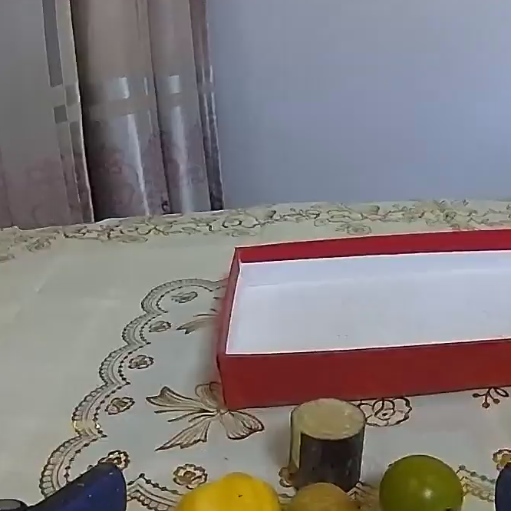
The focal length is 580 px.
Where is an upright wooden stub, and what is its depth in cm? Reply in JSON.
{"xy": [327, 443], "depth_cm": 24.6}
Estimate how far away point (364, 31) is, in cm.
115.3
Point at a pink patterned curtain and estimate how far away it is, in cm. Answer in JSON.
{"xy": [72, 19], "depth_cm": 82.7}
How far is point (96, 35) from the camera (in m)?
0.845
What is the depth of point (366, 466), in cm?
27.6
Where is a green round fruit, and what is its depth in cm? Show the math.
Location: (421, 496)
Endpoints: (380, 510), (460, 480)
Size in pixels = sqrt((460 - 380)**2 + (510 - 480)**2) = 85 px
True size ~ 3.5 cm
Distance = focal length * true size / size in pixels = 580 * 3.5 / 85 = 23.9 cm
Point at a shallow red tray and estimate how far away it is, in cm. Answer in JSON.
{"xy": [456, 364], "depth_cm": 31.4}
